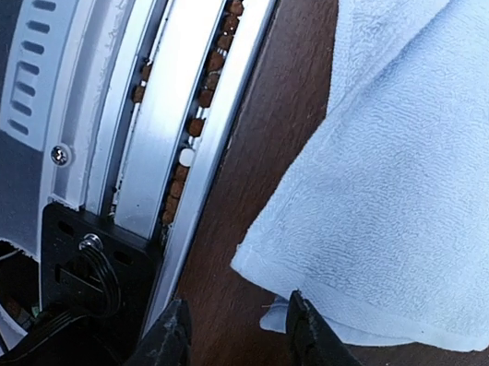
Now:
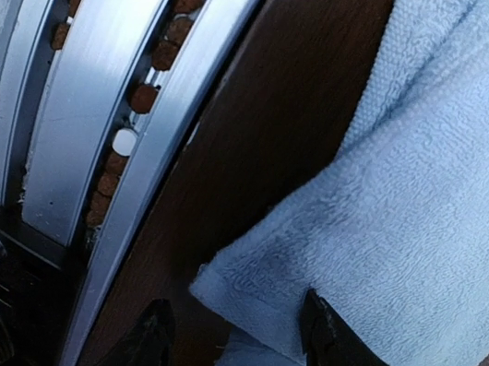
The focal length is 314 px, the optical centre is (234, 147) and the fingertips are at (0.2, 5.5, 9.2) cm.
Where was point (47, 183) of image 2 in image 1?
[134, 191]
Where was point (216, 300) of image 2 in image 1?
[252, 270]
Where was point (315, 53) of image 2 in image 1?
[294, 81]
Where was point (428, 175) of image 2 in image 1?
[387, 144]
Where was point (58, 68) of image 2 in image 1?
[139, 115]
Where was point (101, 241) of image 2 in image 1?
[174, 230]
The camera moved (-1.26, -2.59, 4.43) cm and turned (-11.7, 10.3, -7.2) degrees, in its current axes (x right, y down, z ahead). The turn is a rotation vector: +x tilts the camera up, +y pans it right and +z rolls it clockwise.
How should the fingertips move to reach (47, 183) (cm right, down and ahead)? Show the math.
Match in image 1: (134, 191)
Lens distortion: large, but it has little effect on this depth
Corrected for the turn = (134, 191) rotated by (11.7, -10.3, 7.2) degrees = (67, 110)
Disparity in y = 110 − 183 = -73 px
Pixels from centre = 110 − 147 = -37 px
Depth = (focal length × move down − pixels from centre × move ahead) ÷ disparity = (314 × (-2.59) − (-37) × 4.43) ÷ (-73) = (-813.26 − (-163.91)) ÷ (-73) = -649.35 ÷ (-73) = 8.9 cm
Right of the camera ≈ -6.1 cm
Down from the camera ≈ 1.1 cm
Offset = (right, down, depth) − fingertips = (-6.1, 1.1, 8.9) − (0.2, 5.5, 9.2) = (-6.3, -4.4, -0.3) cm
Between the fingers? no
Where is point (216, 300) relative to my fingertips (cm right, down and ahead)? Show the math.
Match in image 1: (252, 270)
Lens distortion: large, but it has little effect on this depth
Corrected for the turn = (252, 270) rotated by (11.7, -10.3, 7.2) degrees = (185, 199)
Disparity in y = 199 − 300 = -101 px
Pixels from centre = 199 − 147 = 52 px
Depth = (focal length × move down − pixels from centre × move ahead) ÷ disparity = (314 × (-2.59) − 52 × 4.43) ÷ (-101) = (-813.26 − 230.36) ÷ (-101) = -1043.62 ÷ (-101) = 10.3 cm
Right of the camera ≈ -0.6 cm
Down from the camera ≈ 5.5 cm
Offset = (right, down, depth) − fingertips = (-0.6, 5.5, 10.3) − (0.2, 5.5, 9.2) = (-0.8, 0.0, 1.1) cm
Between the fingers? maybe
